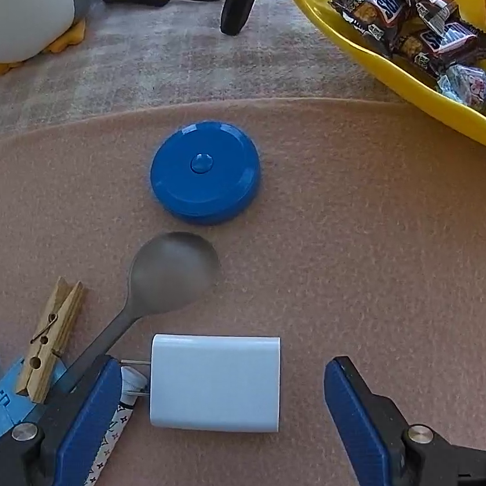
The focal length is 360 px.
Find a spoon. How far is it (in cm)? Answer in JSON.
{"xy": [176, 268], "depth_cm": 15.0}
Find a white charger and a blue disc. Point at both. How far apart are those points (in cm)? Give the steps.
White charger: at (221, 384), depth ≈ 11.9 cm
Blue disc: at (205, 174), depth ≈ 15.2 cm
Gap across the image ≈ 8.1 cm
Depth gap = 15.2 − 11.9 = 3.3 cm
Distance = √(gap across the image² + depth gap²) = √(8.1² + 3.3²) = 8.7 cm
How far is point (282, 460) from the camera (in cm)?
12.8
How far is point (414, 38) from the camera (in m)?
0.141
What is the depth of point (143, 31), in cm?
21.2
